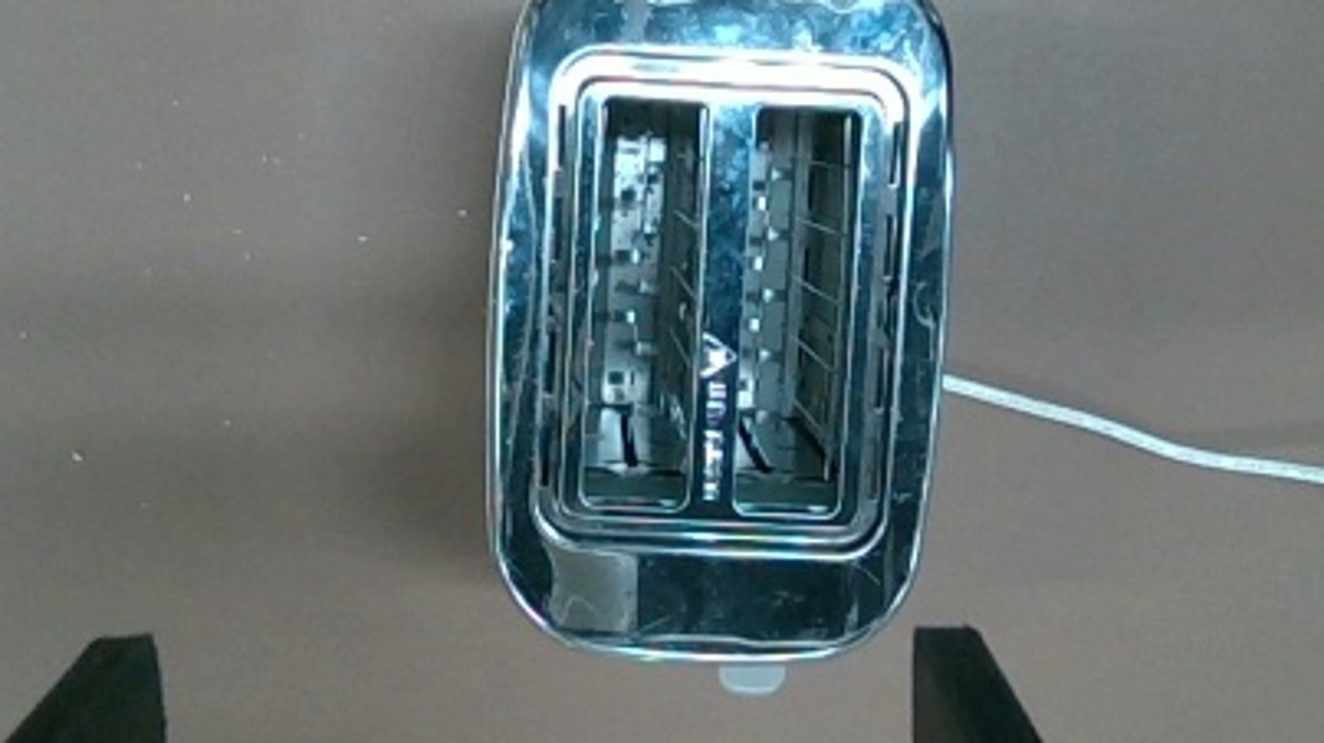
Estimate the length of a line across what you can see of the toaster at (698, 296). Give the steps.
True size ~ 15.4 cm
Edges: (492, 285), (945, 311)
Size in pixels = sqrt((945 - 492)**2 + (311 - 285)**2) = 454 px
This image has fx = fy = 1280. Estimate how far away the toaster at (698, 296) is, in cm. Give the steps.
Depth = focal length * true size / size in pixels = 1280 * 15.4 / 454 = 43.4 cm
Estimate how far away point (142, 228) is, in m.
0.603
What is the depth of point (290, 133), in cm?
60.1
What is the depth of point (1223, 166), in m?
0.611
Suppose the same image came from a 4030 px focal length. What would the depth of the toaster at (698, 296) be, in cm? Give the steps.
Depth = focal length * true size / size in pixels = 4030 * 15.4 / 454 = 136.7 cm
